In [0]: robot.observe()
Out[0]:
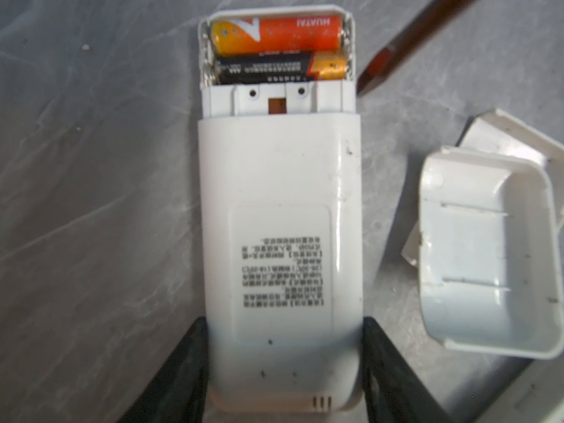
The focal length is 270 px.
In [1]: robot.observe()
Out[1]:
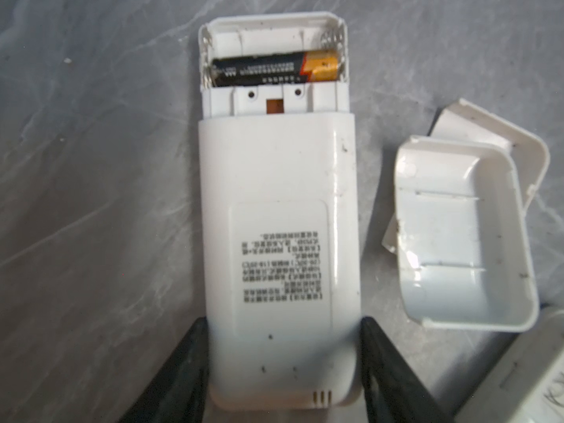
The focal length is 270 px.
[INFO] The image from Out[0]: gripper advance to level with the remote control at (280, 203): 8mm
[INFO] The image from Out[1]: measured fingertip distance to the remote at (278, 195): 47mm
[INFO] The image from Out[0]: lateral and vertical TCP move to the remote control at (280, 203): 1mm to the left and 46mm up
